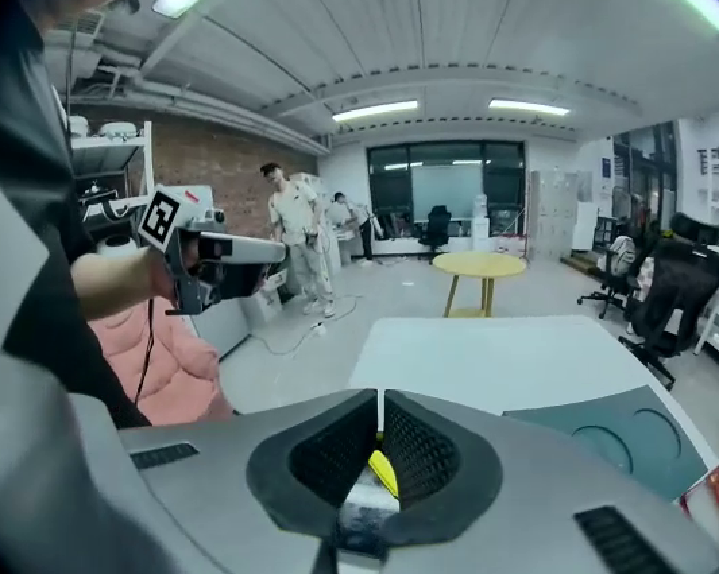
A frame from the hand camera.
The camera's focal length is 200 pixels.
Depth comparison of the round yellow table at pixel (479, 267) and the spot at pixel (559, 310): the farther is the spot at pixel (559, 310).
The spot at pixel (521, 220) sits 373cm from the camera.
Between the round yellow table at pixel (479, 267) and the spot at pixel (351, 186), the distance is 414cm.
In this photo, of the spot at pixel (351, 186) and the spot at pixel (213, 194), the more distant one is the spot at pixel (351, 186).
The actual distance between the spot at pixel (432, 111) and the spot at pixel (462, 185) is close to 171cm.
